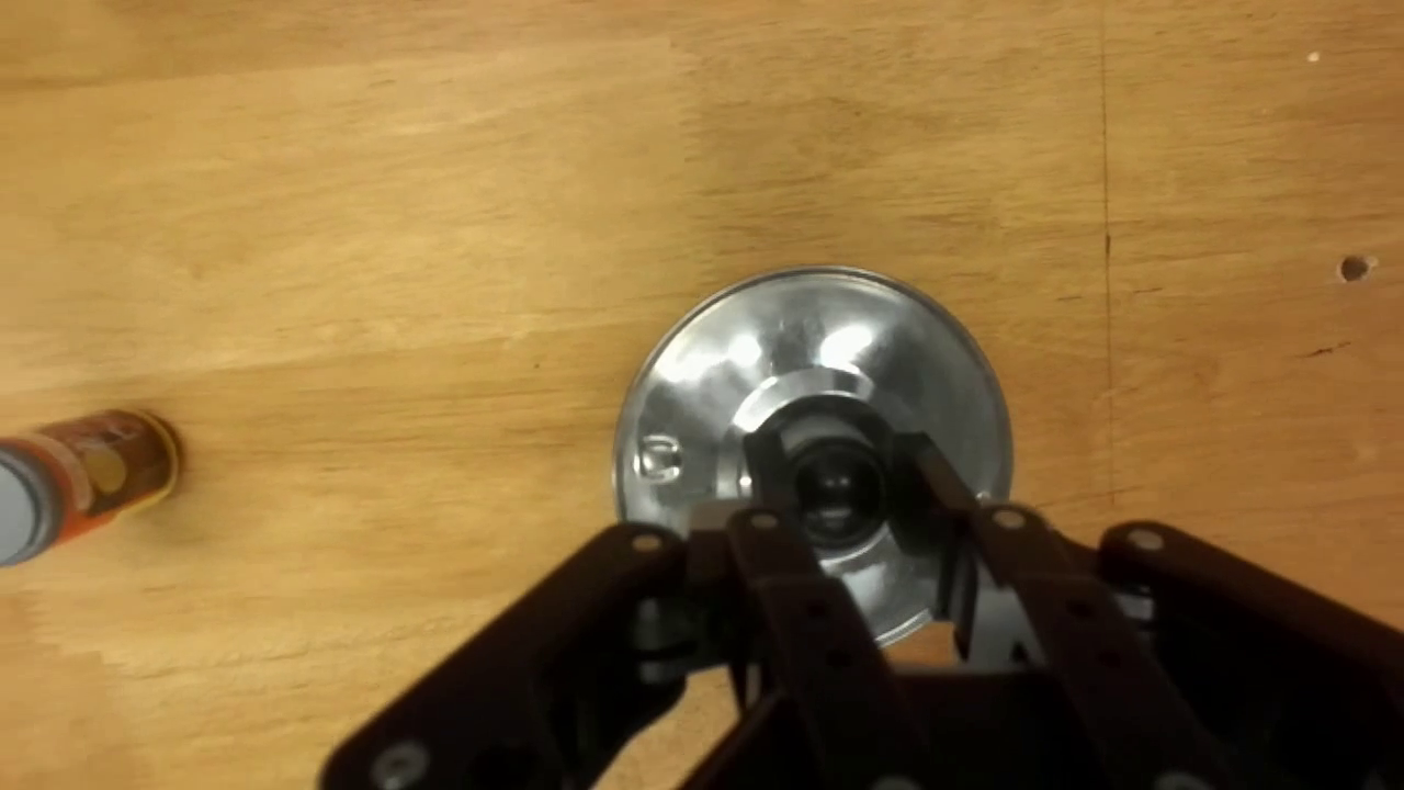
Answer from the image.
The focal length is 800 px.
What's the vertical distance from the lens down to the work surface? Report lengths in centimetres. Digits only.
23.3
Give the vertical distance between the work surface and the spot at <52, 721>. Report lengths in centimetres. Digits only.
0.0
